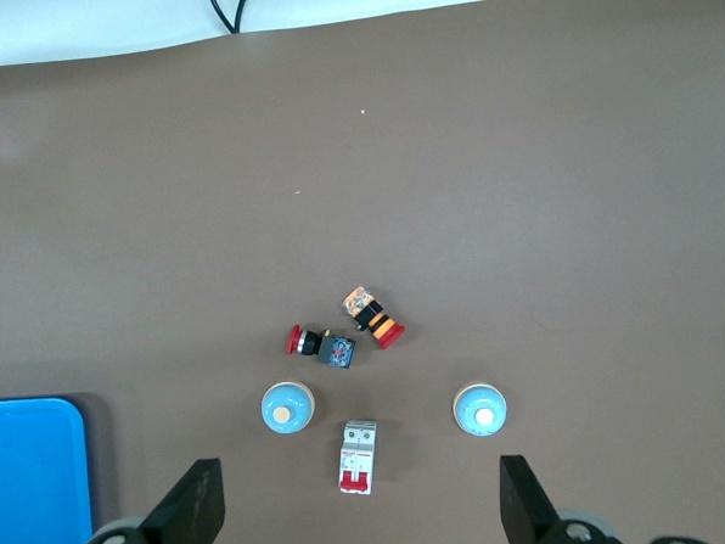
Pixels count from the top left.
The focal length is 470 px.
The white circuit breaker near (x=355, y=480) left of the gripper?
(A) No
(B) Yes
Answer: (B)
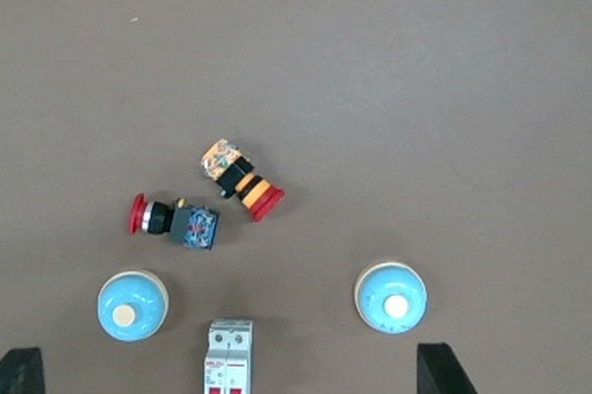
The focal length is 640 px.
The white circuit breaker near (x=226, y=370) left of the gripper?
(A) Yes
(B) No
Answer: (A)
